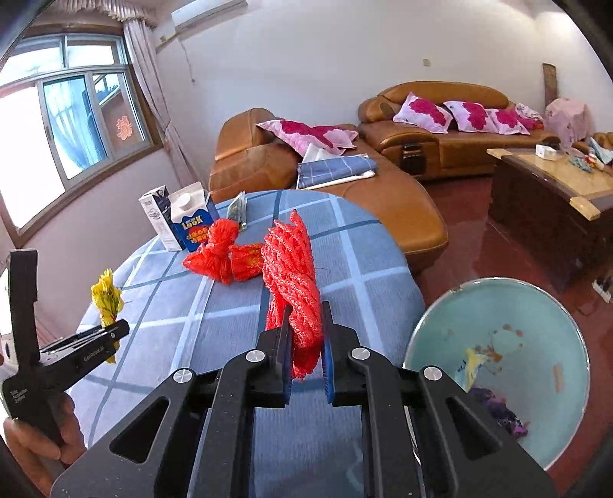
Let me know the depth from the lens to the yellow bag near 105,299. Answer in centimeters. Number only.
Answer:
19.4
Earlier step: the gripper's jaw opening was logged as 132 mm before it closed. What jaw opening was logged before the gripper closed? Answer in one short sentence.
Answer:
The logged jaw opening was 132 mm.
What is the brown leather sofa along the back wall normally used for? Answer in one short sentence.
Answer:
It is normally used for sitting and relaxing on.
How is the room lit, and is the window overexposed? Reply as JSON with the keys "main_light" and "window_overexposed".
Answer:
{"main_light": "daylight from the window", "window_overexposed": true}
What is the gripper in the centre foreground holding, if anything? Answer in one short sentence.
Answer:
It is holding a twisted, crinkled bundle of bright red material between its two jaws.
